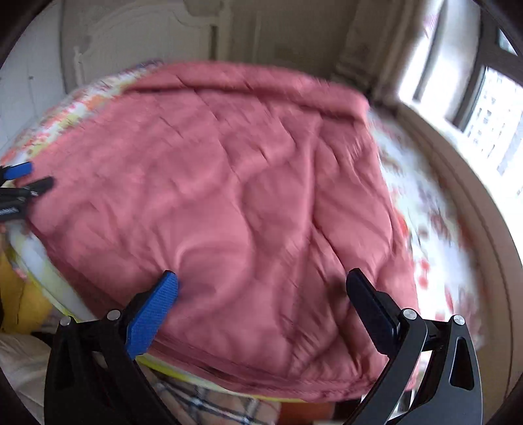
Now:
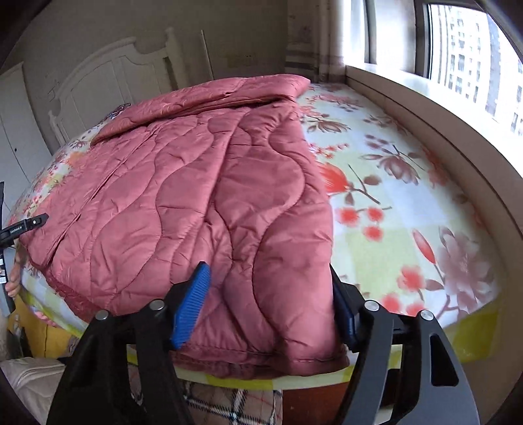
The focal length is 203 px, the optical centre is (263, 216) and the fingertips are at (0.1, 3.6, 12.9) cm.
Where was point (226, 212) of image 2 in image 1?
[339, 242]
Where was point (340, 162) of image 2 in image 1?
[402, 209]
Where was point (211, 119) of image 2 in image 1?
[286, 116]
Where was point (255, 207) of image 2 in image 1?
[364, 245]
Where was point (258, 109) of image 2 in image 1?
[334, 123]
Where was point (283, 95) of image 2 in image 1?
[360, 118]
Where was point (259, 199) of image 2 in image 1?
[366, 236]
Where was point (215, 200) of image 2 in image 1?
[321, 224]
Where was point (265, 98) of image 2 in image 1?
[337, 112]
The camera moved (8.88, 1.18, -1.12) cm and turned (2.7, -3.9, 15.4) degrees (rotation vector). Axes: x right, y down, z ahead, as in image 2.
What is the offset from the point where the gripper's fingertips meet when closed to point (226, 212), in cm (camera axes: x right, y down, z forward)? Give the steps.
Same point in image 1: (339, 242)
Lens distortion: small
Corrected for the turn = (339, 242) rotated by (-2.7, 3.9, -15.4) degrees = (361, 229)
Parallax in x = 361 − 226 = 135 px
Pixels from centre = 361 − 263 = 98 px
Depth = (focal length × move right − pixels from centre × move ahead) ÷ parallax = (203 × 8.88 − 98 × (-1.12)) ÷ 135 = (1802.64 − (-109.76)) ÷ 135 = 1912.4 ÷ 135 = 14.2 cm
Right of the camera = (x − centre x) × depth ÷ focal length = (226 − 263) × 14.2 ÷ 203 = -2.6 cm
Down from the camera = (y − centre y) × depth ÷ focal length = (212 − 216) × 14.2 ÷ 203 = -0.3 cm
Offset = (right, down, depth) − fingertips = (-2.6, -0.3, 14.2) − (0.1, 3.6, 12.9) = (-2.7, -3.9, 1.3) cm
If I closed now, would that point be between the fingertips? no
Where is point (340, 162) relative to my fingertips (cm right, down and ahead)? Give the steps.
Same point in image 1: (402, 209)
Lens distortion: too large to triangulate
Depth by eye ≈ 19.8 cm
Right of the camera ≈ 8.1 cm
Down from the camera ≈ -5.6 cm
Offset = (right, down, depth) − fingertips = (8.1, -5.6, 19.8) − (0.1, 3.6, 12.9) = (8.0, -9.2, 6.9) cm
If I closed now, would that point be between the fingertips? no
